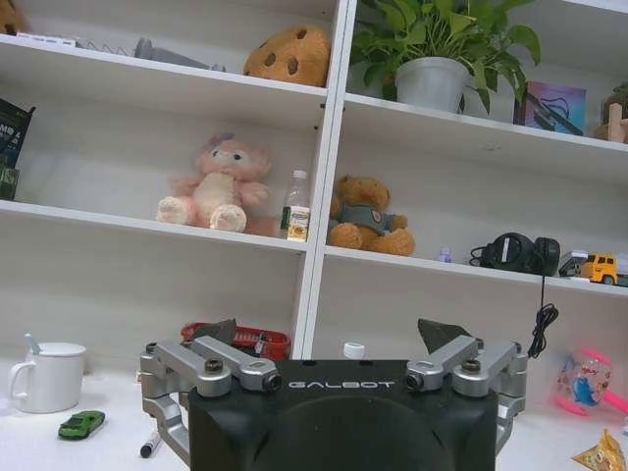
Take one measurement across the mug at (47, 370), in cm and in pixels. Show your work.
True size ≈ 11.1 cm
Edge pixels: (40, 413), (52, 342)
Size in pixels = √((52 − 40)² + (413 − 342)²) = 72 px
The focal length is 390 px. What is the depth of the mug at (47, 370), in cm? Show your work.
Distance from the camera = focal length × true size ÷ size in pixels = 390 × 11.1 ÷ 72 = 60.1 cm
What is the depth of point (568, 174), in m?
1.113
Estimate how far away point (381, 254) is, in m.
0.821
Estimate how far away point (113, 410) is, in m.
0.653
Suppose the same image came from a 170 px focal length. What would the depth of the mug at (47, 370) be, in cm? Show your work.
Distance from the camera = focal length × true size ÷ size in pixels = 170 × 11.1 ÷ 72 = 26.2 cm
